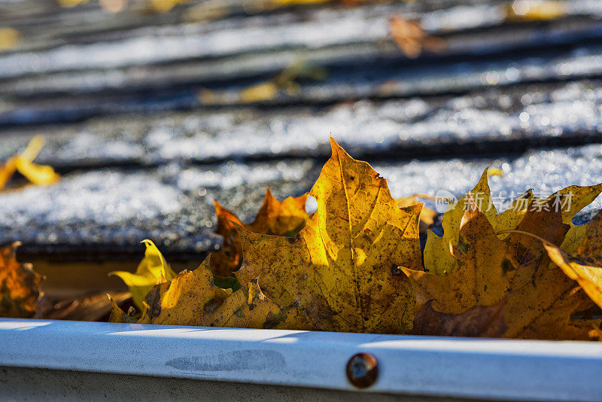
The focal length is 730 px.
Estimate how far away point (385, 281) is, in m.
0.244
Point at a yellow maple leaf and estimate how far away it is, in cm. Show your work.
Pixel: (342, 254)
Endpoints: (299, 307), (390, 196)
Span in pixels = sqrt((390 - 299)**2 + (307 - 196)**2) = 144 px
Actual span ~ 4.9 cm
Distance from the camera = focal length * actual span / span in pixels = 730 * 4.9 / 144 = 24.8 cm
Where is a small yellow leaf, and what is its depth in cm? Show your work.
Pixel: (146, 273)
Endpoints: (132, 299), (161, 254)
Span in pixels = sqrt((161 - 132)**2 + (299 - 254)**2) = 54 px
Actual span ~ 2.0 cm
Distance from the camera = focal length * actual span / span in pixels = 730 * 2.0 / 54 = 27.0 cm
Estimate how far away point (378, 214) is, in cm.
24.4
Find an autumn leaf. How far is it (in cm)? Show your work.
Pixel: (208, 304)
Endpoints: (114, 303), (294, 310)
Span in pixels = sqrt((294 - 114)**2 + (310 - 303)**2) = 180 px
Actual span ~ 6.1 cm
Distance from the camera = focal length * actual span / span in pixels = 730 * 6.1 / 180 = 24.7 cm
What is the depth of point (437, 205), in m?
0.291
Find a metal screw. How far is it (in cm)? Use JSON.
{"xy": [363, 370], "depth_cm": 20.5}
